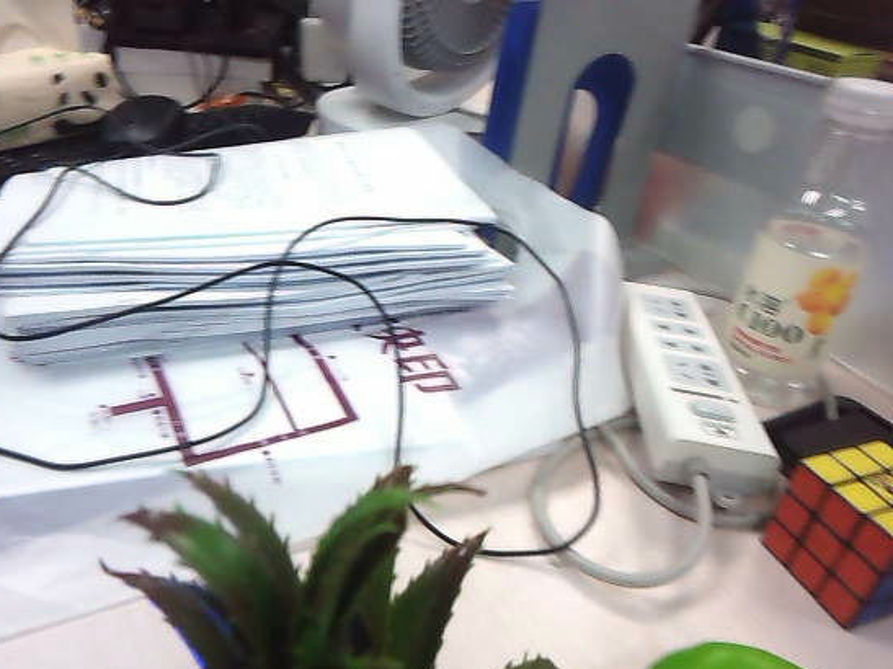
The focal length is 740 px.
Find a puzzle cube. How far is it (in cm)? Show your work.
Position in the image: (830, 531)
Edges: (827, 454), (827, 612)
Apparent size = 612 - 454 = 158 px
True size ≈ 7.4 cm
Distance = focal length · true size / apparent size = 740 · 7.4 / 158 = 34.7 cm
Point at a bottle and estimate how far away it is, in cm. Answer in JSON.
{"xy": [792, 294], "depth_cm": 45.0}
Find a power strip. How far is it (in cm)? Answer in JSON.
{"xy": [699, 421], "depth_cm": 39.7}
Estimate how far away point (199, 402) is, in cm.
39.7
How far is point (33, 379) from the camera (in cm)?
40.0
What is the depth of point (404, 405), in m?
0.409
